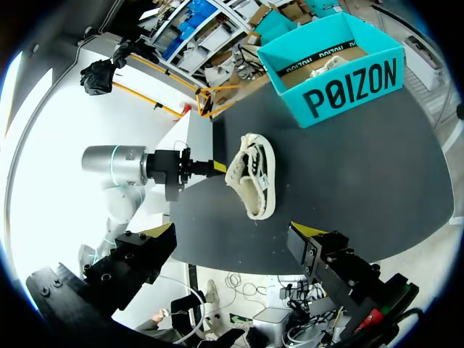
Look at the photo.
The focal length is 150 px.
A caption banner slides in from one edge of the photo. From which edge, bottom or top, must it come to cover the sneaker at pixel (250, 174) before the shoe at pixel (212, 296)? top
Trimming the picture strip by strip from its bottom, does the shoe survive longer than the sneaker? no
Subtracting the camera distance of the sneaker from that of the shoe, is the result negative or positive? positive
